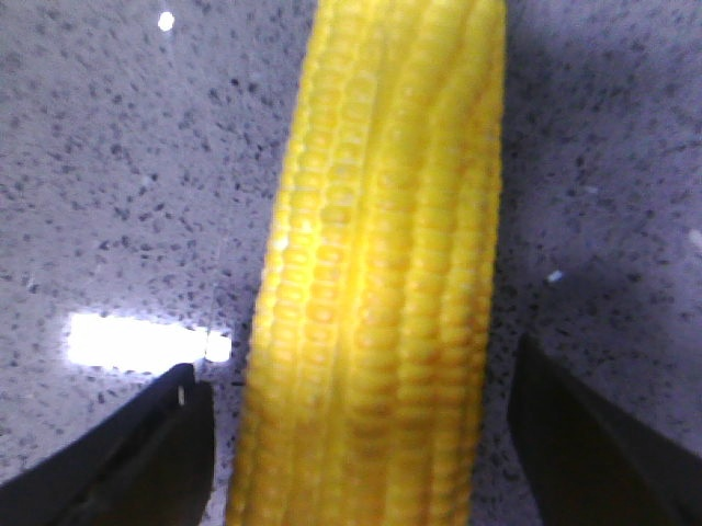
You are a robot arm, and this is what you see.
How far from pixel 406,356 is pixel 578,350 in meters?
approximately 0.068 m
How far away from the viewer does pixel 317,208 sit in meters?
approximately 0.101 m
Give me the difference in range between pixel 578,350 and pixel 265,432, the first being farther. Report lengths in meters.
approximately 0.042 m
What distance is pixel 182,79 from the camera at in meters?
approximately 0.149 m
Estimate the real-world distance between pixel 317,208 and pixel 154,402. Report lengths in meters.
approximately 0.045 m
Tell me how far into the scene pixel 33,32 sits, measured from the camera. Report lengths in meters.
approximately 0.149 m
